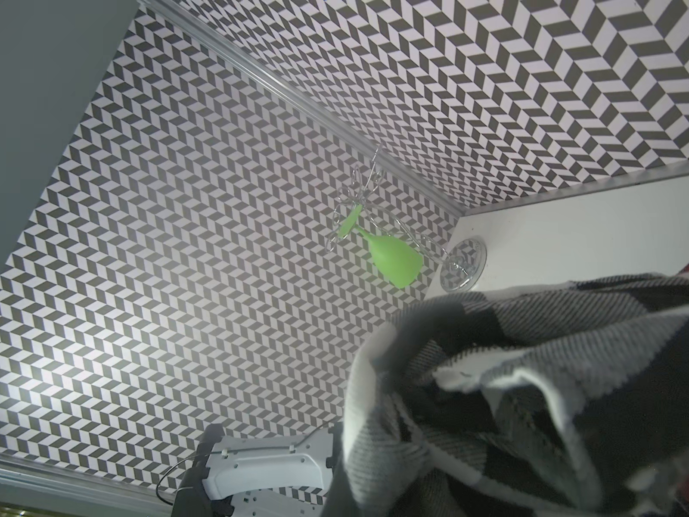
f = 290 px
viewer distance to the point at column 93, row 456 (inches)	25.0
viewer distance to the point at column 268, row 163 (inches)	27.9
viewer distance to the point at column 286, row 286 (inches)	29.0
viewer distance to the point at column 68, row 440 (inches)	24.4
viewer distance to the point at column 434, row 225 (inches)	31.7
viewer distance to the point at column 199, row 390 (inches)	27.2
